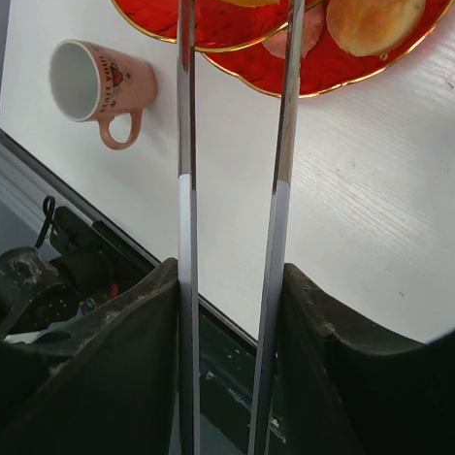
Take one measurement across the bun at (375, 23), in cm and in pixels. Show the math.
Real size ≈ 5.9 cm
Endpoints: (326, 23), (417, 23)
Size in the image = 417 - 326 = 91 px
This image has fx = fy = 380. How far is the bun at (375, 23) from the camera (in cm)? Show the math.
Distance = focal length * real size / size in the image = 380 * 5.9 / 91 = 24.6 cm
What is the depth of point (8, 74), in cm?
51.9
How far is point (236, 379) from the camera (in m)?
0.446
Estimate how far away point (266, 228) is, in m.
0.376
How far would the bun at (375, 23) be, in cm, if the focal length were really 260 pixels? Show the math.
Distance = focal length * real size / size in the image = 260 * 5.9 / 91 = 16.9 cm
